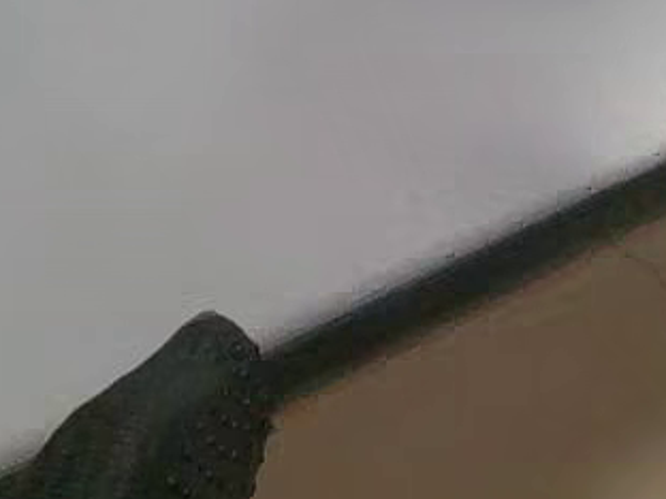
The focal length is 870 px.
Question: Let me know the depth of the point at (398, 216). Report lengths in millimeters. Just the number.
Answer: 139

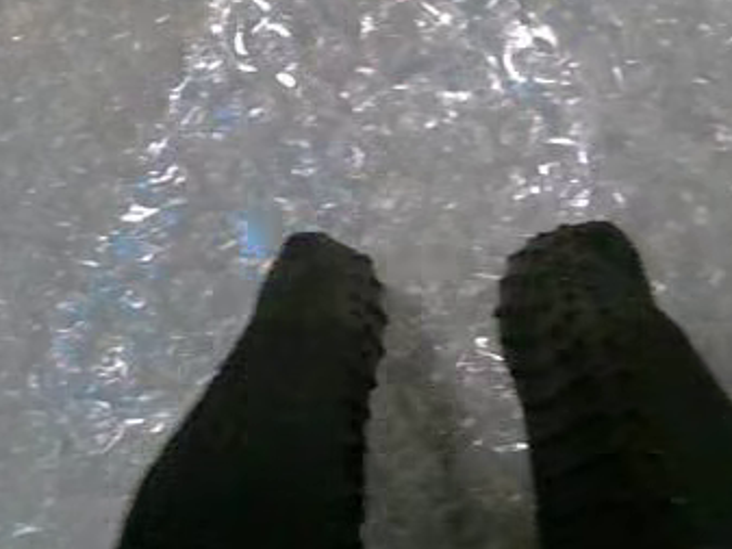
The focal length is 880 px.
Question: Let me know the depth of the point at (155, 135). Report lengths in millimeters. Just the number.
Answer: 132

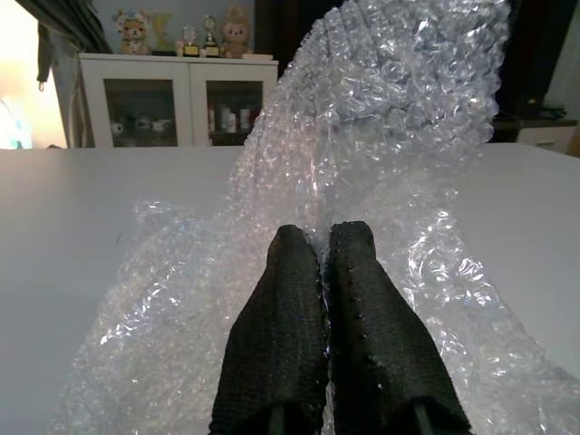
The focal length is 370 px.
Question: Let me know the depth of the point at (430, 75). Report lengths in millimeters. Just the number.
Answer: 110

